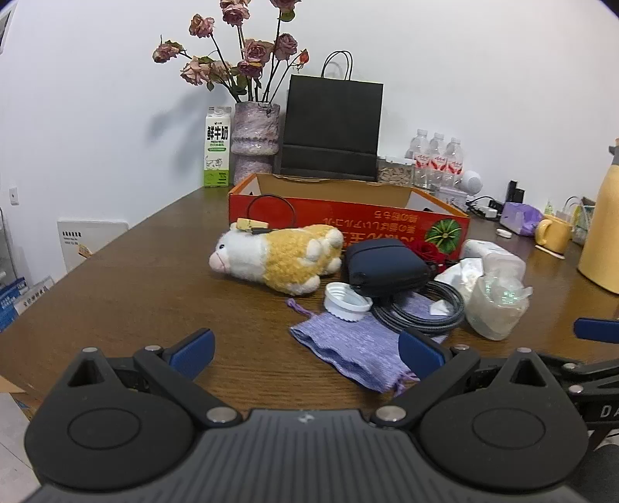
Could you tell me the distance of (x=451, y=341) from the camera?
22.3 centimetres

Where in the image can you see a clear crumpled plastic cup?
[496,305]

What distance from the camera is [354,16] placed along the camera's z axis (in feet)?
2.151

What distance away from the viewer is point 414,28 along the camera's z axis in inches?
26.02

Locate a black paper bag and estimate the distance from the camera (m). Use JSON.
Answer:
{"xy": [330, 131], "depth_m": 0.714}

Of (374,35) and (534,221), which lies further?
(374,35)

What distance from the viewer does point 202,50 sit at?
0.700m

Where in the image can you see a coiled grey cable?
(425,310)

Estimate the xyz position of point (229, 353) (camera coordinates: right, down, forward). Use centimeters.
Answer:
(-5.6, 6.8, 19.5)

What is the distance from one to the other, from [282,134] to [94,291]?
26.44 inches

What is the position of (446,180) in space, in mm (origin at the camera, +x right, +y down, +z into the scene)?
(434, -246, 806)

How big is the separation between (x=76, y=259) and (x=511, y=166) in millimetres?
1804

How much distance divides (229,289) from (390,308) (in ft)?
0.502

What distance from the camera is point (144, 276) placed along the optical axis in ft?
0.931

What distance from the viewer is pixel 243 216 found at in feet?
1.144

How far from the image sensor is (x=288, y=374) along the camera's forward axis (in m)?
0.183

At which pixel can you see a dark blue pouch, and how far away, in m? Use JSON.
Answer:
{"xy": [383, 266], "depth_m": 0.244}

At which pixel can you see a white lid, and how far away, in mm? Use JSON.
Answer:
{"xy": [346, 301], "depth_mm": 232}

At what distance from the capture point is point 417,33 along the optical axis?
0.668 m

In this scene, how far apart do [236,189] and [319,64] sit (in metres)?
0.622

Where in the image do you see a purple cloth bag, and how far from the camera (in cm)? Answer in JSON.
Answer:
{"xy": [355, 348], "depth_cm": 19.6}

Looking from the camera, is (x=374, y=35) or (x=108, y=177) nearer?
(x=374, y=35)

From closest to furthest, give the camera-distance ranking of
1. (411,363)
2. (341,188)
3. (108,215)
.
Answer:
(411,363), (341,188), (108,215)
